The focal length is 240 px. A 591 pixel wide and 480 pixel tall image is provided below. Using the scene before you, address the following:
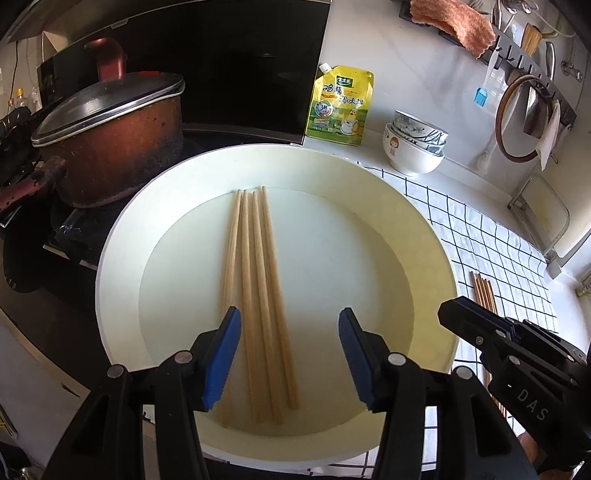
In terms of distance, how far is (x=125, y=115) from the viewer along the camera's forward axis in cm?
14.5

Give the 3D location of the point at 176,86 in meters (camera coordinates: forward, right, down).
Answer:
(0.182, -0.117, -0.155)

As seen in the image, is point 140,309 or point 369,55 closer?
point 140,309

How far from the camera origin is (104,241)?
7.37 inches

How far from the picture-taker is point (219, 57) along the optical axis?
340mm

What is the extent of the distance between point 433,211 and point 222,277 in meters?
0.37

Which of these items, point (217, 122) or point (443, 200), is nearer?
point (443, 200)

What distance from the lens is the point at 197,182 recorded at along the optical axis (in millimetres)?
239

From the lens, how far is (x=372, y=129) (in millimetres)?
493

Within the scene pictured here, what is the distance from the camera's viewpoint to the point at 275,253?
226mm

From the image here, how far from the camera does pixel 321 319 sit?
0.629 feet

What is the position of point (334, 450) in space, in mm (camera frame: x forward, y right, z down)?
(93, 22, 115)

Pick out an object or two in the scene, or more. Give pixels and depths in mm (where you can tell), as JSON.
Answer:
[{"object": "rack", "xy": [525, 61]}, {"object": "yellow seasoning pouch", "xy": [341, 102], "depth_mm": 445}, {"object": "rusty lidded pot", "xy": [114, 139], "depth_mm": 150}, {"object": "large cream round tray", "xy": [426, 240], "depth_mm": 214}]

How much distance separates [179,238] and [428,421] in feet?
1.02

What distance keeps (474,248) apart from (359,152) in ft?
0.99

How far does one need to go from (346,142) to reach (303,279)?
1.259ft

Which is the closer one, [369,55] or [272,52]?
[272,52]

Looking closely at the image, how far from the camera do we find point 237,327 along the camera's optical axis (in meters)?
0.11
